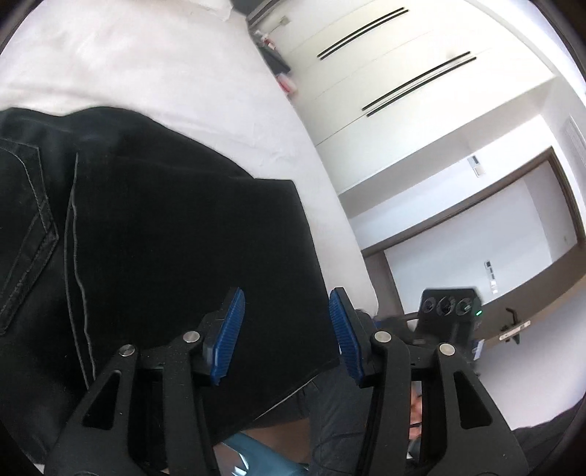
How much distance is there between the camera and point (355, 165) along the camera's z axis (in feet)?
5.279

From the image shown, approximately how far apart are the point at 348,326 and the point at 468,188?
2.089 metres

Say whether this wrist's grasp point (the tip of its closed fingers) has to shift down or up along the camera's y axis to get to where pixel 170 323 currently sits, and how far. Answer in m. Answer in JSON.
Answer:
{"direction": "down", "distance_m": 0.030}

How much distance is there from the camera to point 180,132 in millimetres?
263

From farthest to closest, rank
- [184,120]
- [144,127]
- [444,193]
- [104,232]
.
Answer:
1. [444,193]
2. [184,120]
3. [144,127]
4. [104,232]

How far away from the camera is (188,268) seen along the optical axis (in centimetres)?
18.4

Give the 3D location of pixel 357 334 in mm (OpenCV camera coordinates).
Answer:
(28, 37, 82)

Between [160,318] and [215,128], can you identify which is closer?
[160,318]

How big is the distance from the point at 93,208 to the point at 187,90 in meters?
0.306

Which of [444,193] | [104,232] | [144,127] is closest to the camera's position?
[104,232]

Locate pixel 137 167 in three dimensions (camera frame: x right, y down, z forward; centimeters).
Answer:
(-14.3, -7.0, 17.5)

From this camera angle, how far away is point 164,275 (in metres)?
0.164

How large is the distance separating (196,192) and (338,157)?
163.9cm

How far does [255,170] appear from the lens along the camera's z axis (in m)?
0.366

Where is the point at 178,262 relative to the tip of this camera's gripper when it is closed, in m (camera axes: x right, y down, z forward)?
(-0.092, -0.016, 0.048)

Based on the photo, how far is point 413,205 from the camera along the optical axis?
172.3 centimetres

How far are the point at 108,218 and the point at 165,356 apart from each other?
0.138 metres

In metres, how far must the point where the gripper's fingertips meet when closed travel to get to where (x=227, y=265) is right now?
0.105

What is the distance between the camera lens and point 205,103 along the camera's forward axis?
0.342 m

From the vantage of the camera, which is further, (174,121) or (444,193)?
(444,193)

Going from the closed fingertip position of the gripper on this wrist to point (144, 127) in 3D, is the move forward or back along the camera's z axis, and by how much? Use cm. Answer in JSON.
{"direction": "forward", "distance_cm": 6.9}

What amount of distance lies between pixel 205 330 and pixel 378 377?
2.66 inches

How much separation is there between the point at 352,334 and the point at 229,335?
0.051 metres

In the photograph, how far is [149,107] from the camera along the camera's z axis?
0.761 feet

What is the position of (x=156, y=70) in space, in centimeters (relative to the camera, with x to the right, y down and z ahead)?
(-22.9, -29.7, 26.6)

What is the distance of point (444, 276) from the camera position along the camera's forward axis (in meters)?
1.800
